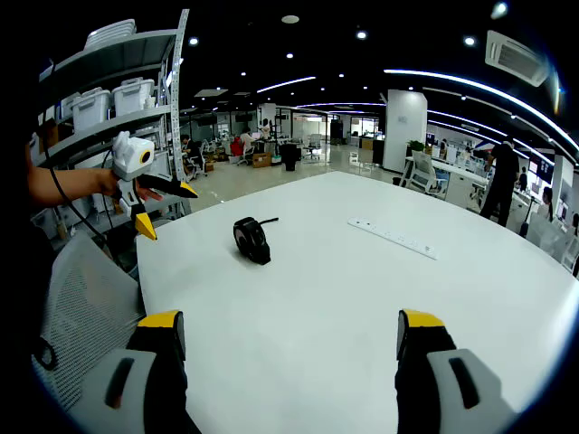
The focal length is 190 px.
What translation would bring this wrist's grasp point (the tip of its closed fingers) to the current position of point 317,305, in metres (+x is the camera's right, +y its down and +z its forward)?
(0.039, 0.079, 0.181)

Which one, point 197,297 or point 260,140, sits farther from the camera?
point 260,140

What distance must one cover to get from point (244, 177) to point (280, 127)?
257.6 cm

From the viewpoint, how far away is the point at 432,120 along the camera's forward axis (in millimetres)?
4313

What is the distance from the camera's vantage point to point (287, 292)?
334 mm

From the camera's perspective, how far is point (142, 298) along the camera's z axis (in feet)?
1.022

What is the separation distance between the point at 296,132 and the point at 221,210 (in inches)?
219.49

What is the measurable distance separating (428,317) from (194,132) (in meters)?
6.633

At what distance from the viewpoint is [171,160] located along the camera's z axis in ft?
3.328

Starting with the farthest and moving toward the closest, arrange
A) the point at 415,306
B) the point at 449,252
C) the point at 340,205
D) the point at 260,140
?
the point at 260,140 > the point at 340,205 > the point at 449,252 > the point at 415,306

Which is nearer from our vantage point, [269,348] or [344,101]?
[269,348]

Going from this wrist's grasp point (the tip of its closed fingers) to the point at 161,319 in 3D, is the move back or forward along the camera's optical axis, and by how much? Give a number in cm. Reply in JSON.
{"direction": "back", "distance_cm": 4.5}

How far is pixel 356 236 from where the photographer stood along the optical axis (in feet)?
1.638

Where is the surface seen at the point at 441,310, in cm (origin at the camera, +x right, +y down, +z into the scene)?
(28.0, 16.6, 25.4)

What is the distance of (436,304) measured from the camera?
0.887 feet

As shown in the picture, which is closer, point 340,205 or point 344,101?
point 340,205

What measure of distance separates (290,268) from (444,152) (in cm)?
546.3

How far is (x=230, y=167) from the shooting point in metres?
4.886

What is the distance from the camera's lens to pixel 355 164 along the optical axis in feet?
16.467

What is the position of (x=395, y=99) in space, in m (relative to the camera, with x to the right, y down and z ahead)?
(2.856, -3.463, 3.934)

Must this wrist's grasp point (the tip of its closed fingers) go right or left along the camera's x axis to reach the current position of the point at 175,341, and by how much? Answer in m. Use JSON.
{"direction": "left", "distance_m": 0.062}

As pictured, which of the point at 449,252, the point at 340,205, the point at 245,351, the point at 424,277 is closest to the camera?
the point at 245,351

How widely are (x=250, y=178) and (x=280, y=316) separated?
3.812m

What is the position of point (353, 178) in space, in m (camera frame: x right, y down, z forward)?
(0.343, -0.256, 1.036)

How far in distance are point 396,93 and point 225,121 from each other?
5.306 m

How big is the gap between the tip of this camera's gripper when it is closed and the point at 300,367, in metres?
0.155

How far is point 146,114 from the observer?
663 millimetres
